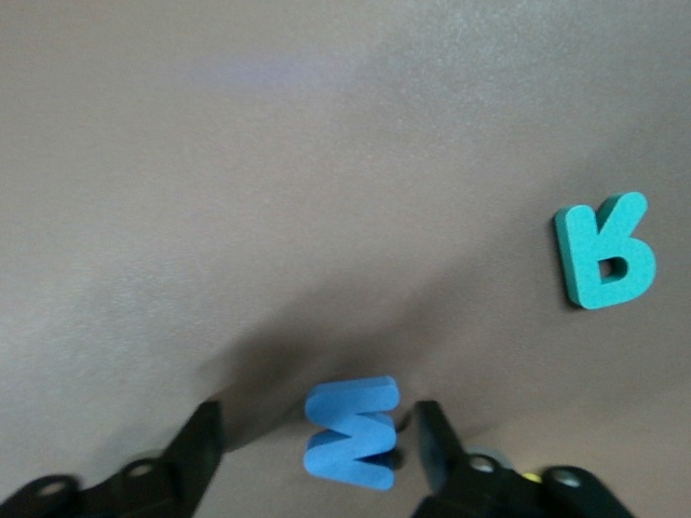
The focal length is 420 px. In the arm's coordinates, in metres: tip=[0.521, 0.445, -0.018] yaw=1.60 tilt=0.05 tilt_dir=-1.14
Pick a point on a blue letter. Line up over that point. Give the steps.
Blue letter: pixel (591, 240)
Spot straight below the gripper: (320, 412)
Offset right in the image ≈ 0.090 m
Offset up in the image ≈ 0.069 m
Image right, in the arm's axes = (cos(yaw), sin(yaw)) = (cos(1.60), sin(1.60)) = (-0.029, 1.000)
Image up, in the arm's axes = (-sin(yaw), cos(yaw)) = (-1.000, -0.029)
Move = offset right × image right + offset up × image up = 0.090 × (-0.029, 1.000) + 0.069 × (-1.000, -0.029) = (-0.072, 0.088) m
Target = tip + move = (0.521, 0.445) + (-0.072, 0.088) = (0.449, 0.533) m
Distance to move = √((-0.072)² + 0.088²) = 0.114 m
Lined up to begin with (within 0.02 m)? 0.114 ≥ 0.02, so no
